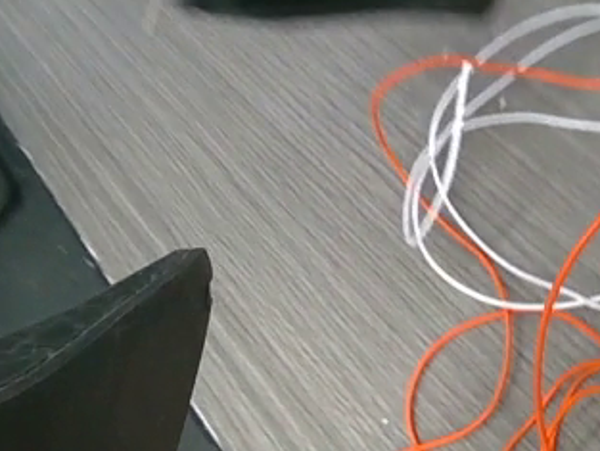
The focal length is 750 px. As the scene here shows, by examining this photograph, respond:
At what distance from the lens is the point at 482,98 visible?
0.279 meters

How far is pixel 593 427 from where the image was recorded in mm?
230

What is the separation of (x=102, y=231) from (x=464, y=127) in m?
0.181

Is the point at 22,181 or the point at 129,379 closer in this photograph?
the point at 129,379

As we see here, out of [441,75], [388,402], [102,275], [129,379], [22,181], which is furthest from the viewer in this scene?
[22,181]

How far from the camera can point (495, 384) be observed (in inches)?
9.88

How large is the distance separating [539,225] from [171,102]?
0.191m

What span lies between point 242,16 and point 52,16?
11.89 inches

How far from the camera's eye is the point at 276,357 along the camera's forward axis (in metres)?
0.300

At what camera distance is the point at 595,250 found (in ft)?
0.797

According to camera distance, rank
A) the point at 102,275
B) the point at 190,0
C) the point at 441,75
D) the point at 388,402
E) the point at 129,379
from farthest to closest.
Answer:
the point at 102,275 > the point at 441,75 > the point at 388,402 > the point at 190,0 > the point at 129,379

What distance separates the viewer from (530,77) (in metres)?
0.271

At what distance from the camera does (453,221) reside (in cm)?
27.4

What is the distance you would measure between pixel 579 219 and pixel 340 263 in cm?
9.4

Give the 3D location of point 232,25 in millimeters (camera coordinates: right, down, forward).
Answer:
(-31, -94, 358)

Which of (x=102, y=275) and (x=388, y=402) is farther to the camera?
(x=102, y=275)

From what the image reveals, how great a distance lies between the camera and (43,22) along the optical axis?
436mm

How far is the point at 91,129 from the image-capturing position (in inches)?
15.41

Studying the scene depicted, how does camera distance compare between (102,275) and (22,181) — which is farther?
(22,181)

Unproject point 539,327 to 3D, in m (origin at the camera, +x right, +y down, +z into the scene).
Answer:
(0.081, 0.034, 0.246)

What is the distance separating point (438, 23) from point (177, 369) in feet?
0.680

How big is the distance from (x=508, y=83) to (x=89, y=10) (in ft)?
0.805

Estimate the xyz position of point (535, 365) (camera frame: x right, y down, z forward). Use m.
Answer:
(0.078, 0.047, 0.244)
